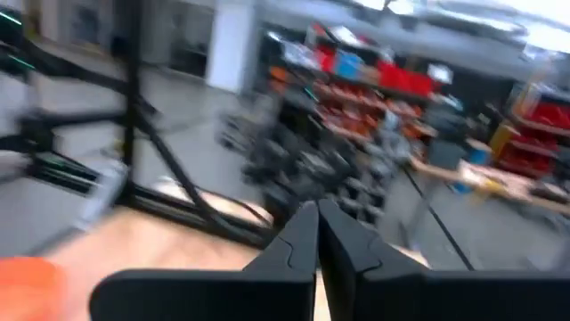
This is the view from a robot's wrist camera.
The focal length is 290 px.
The depth of the point at (135, 211) is 0.69 m.
The distance from the camera to the point at (523, 182) is 2.19 m.
Behind the point at (409, 215), at a greater camera distance, sits the point at (222, 14), by 1.51 m.
For the point at (109, 254) versus the point at (362, 78), the deeper object is the point at (362, 78).
Seen from the camera, the point at (386, 249) lies at a depth of 0.07 m.
